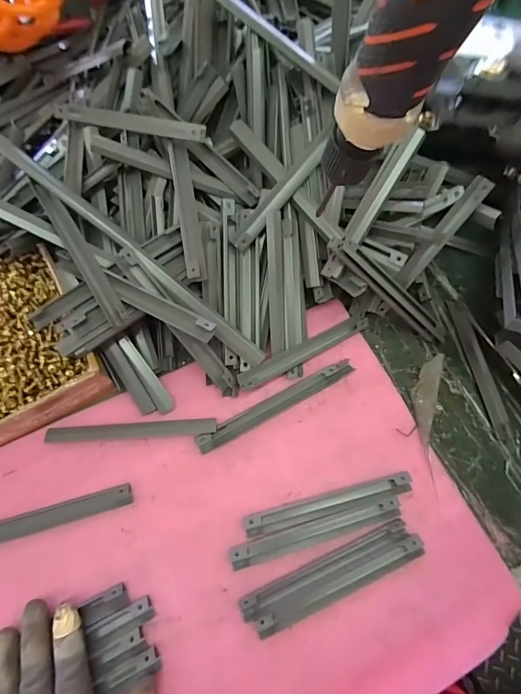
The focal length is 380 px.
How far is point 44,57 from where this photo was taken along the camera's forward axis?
449 millimetres

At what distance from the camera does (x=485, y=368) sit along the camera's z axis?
37.8 centimetres

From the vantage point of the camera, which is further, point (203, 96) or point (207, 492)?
point (203, 96)

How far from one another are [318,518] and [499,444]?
183mm

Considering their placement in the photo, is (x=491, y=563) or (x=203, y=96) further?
(x=203, y=96)

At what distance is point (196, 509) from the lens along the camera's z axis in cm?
32.5

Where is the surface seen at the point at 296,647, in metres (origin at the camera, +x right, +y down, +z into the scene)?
(0.028, 0.229, 0.292)

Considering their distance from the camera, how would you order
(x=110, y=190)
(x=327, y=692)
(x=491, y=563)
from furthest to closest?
(x=110, y=190) > (x=491, y=563) > (x=327, y=692)

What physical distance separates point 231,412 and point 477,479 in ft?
0.758

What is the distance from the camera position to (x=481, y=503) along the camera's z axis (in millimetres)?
339

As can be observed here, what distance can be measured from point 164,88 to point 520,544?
52.7 cm

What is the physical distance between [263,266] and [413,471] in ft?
0.752

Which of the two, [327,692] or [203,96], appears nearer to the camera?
[327,692]

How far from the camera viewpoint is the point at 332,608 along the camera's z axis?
11.84 inches

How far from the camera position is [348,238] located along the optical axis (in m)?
0.340

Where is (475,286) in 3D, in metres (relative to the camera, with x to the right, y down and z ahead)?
(0.236, -0.066, 0.420)

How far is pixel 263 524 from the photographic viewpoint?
320 millimetres

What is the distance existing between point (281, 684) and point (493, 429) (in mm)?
277

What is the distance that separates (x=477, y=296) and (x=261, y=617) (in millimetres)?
374

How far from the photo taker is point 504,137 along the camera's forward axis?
34.5 cm

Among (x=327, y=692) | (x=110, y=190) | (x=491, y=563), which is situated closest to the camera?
(x=327, y=692)

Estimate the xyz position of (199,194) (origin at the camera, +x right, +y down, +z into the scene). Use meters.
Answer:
(-0.060, -0.148, 0.372)

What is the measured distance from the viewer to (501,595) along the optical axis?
12.11 inches
